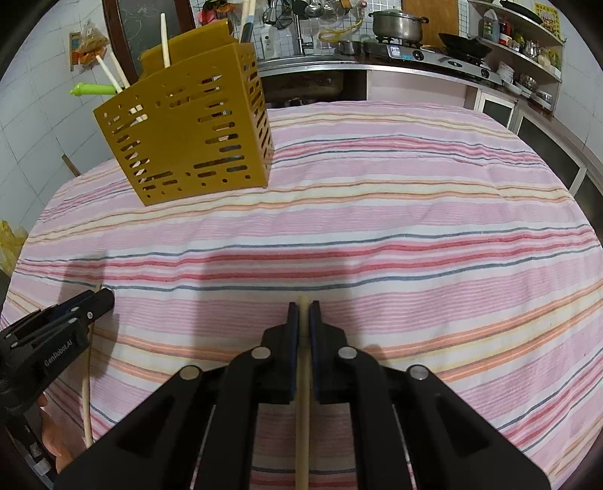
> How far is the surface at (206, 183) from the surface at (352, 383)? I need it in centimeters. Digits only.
20.0
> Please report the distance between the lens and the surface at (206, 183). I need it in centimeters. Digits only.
19.9
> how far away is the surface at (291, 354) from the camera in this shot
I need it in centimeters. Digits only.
7.7
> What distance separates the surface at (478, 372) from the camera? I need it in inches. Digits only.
3.4
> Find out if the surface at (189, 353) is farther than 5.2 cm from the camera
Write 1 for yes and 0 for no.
1
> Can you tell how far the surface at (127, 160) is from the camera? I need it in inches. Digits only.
6.6
